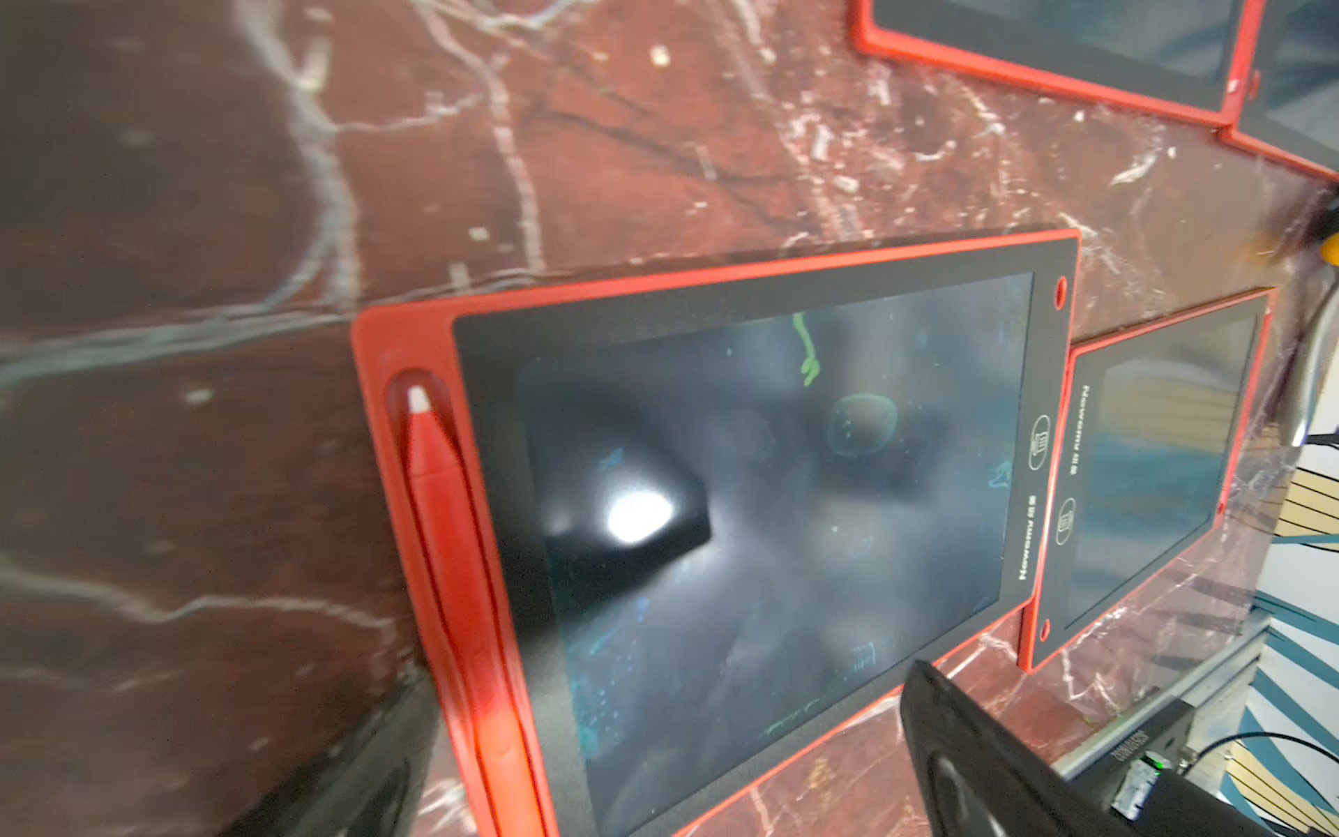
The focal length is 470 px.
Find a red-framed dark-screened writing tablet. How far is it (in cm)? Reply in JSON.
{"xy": [732, 472], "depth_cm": 11.7}
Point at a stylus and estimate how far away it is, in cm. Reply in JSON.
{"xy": [439, 492], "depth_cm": 8.5}
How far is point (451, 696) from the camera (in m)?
0.10
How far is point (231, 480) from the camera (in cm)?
7.4
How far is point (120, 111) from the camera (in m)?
0.06
